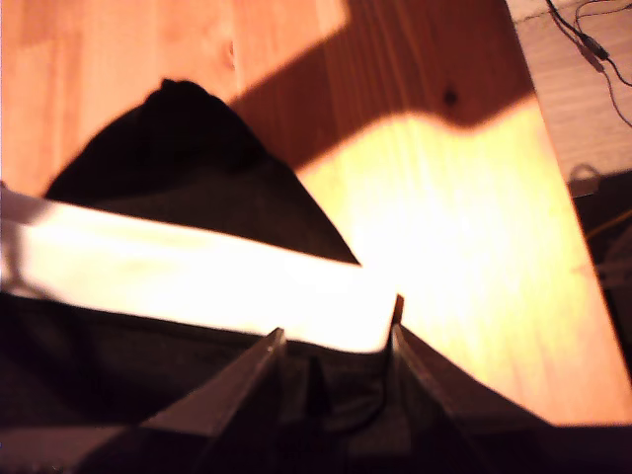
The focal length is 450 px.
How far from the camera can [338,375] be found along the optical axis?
0.550ft

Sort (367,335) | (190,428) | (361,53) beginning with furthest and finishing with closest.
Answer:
(361,53)
(367,335)
(190,428)

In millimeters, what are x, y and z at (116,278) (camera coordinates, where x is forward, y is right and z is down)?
(191, -90, 14)

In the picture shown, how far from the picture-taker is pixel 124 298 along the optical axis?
192 millimetres

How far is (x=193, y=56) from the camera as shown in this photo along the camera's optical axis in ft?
0.79

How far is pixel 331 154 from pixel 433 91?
53mm

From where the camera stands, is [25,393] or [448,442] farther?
[25,393]

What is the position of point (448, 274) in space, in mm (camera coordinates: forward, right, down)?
(177, 48, 11)

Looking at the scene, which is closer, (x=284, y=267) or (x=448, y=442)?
(x=448, y=442)

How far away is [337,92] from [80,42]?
0.17 m

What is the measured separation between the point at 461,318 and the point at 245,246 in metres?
0.09

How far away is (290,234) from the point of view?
0.624 ft

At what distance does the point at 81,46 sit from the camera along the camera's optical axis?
265 millimetres

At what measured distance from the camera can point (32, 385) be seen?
0.623 feet

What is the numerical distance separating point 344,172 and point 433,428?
128 millimetres

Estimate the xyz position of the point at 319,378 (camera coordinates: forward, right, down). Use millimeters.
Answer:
(168, -3, 50)

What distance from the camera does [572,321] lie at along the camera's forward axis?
0.16 m

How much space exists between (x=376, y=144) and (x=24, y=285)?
0.550 ft

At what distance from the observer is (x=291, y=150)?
0.21 m

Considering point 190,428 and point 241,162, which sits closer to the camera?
point 190,428

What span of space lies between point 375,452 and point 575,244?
10.7 centimetres

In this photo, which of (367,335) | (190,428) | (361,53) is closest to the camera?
(190,428)

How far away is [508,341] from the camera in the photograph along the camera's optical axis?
0.17 metres
